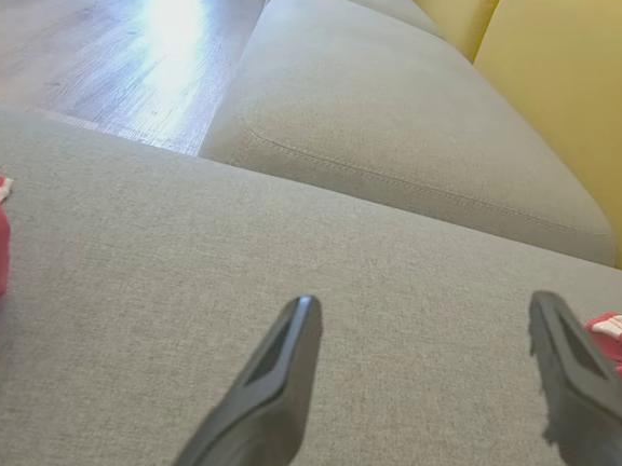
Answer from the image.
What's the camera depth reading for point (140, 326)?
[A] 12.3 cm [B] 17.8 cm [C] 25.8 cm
[C] 25.8 cm
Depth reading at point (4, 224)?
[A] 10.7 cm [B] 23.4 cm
[B] 23.4 cm
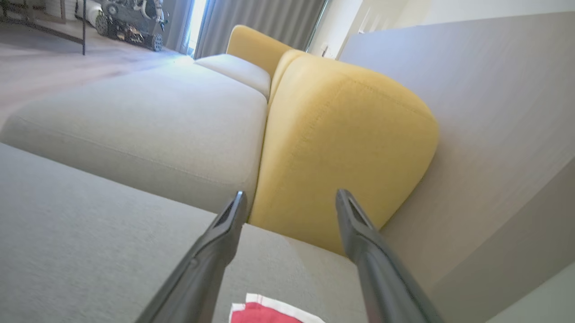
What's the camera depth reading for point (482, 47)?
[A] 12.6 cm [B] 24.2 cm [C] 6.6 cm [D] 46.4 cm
[D] 46.4 cm
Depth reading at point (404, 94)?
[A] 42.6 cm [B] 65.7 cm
[A] 42.6 cm
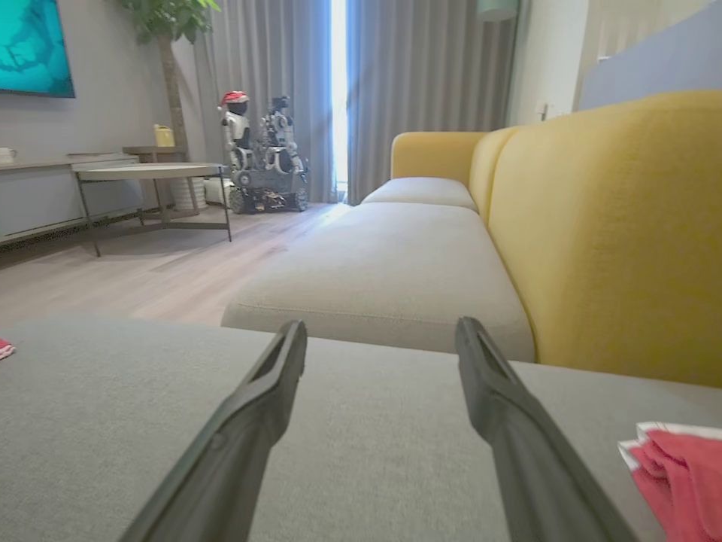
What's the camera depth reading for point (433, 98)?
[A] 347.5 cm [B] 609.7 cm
[A] 347.5 cm
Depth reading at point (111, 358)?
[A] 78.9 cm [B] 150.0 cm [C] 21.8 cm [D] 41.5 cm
[D] 41.5 cm
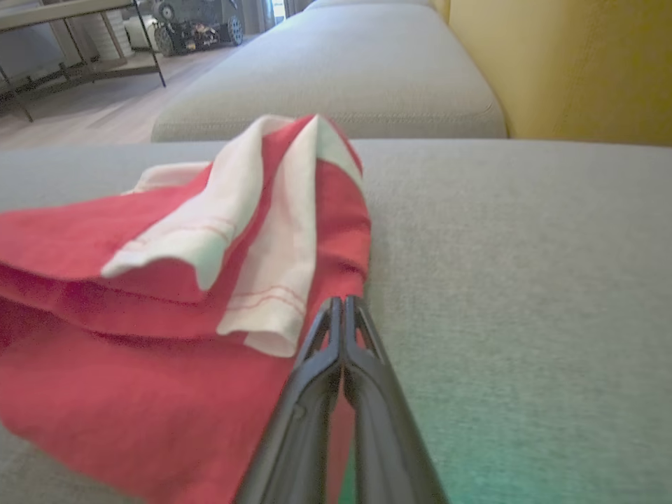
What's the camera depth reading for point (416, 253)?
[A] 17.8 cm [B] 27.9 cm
[A] 17.8 cm
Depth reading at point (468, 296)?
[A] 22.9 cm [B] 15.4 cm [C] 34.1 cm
[B] 15.4 cm
